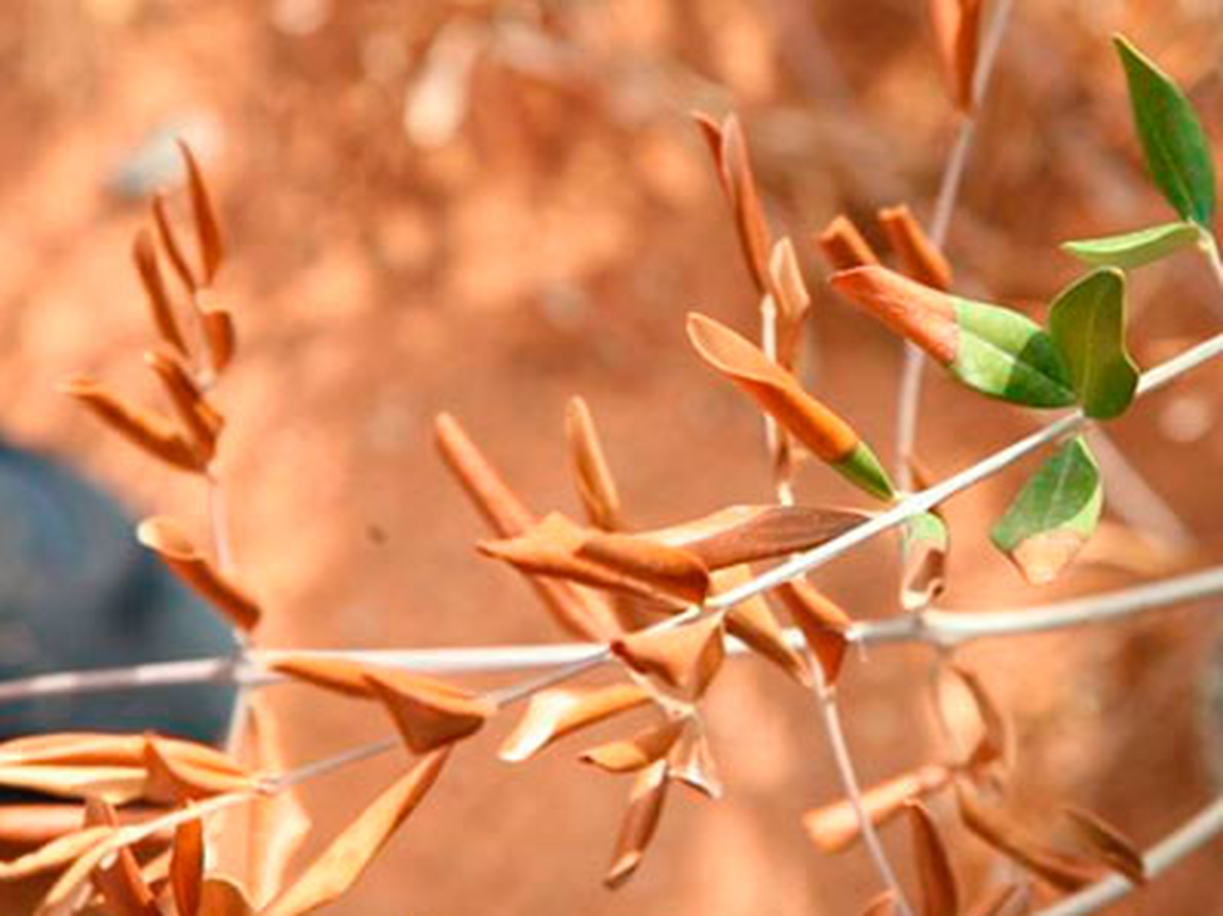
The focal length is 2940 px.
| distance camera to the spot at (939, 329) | 23 in |
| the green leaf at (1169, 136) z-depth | 24 in |
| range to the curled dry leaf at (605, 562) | 22 in |
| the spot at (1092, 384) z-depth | 23 in |
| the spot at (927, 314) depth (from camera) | 23 in |
